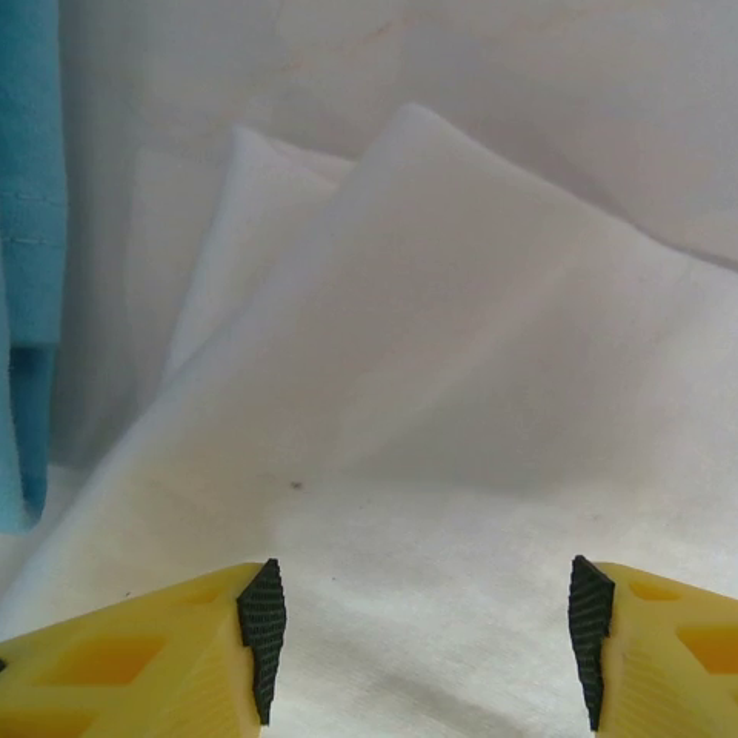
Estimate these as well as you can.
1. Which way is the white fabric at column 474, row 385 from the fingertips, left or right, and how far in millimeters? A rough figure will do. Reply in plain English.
It's 9 mm right.
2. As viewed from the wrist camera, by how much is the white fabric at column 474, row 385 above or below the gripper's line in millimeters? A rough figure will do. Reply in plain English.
21 mm up in the wrist view.
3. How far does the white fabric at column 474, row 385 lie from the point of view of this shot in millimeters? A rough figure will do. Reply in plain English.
About 110 mm from the camera.
